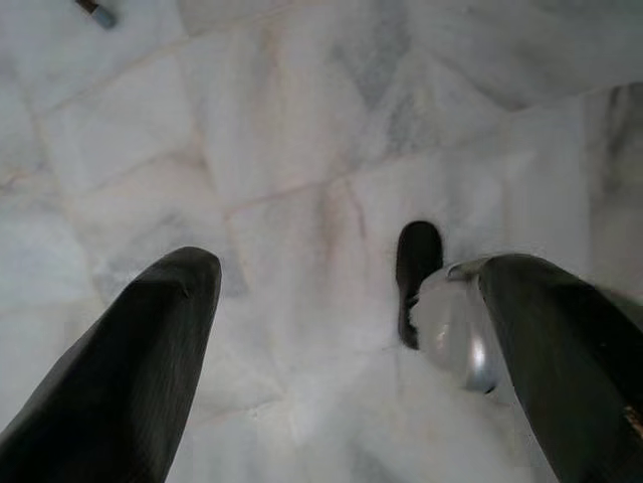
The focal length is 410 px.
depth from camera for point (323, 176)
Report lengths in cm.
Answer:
Point (323, 176) sits about 62.5 cm away.
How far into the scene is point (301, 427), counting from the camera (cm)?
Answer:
About 66.7 cm.
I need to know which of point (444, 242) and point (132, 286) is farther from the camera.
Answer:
It's point (444, 242).
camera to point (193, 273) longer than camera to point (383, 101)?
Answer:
No.
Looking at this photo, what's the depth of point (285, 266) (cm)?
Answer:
64.1 cm from the camera.
